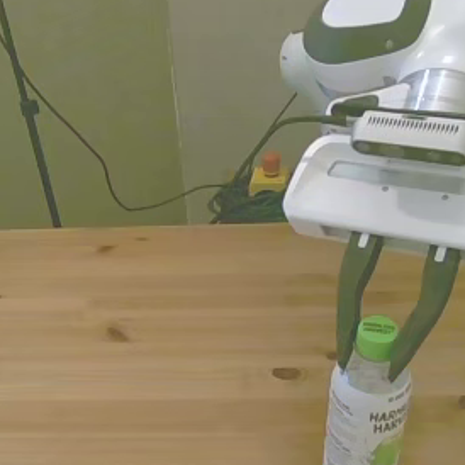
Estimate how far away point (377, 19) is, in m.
0.518
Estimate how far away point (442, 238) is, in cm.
46.9
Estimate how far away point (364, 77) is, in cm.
54.3
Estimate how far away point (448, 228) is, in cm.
46.9
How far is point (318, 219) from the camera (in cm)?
51.2
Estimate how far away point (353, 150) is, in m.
0.516
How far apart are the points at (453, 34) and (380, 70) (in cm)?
6.1
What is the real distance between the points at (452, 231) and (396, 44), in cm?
15.8
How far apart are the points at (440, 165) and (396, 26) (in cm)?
11.7
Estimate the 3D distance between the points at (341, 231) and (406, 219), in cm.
6.3
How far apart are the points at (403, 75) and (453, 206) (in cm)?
11.9
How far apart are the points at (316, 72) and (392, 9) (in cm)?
7.9
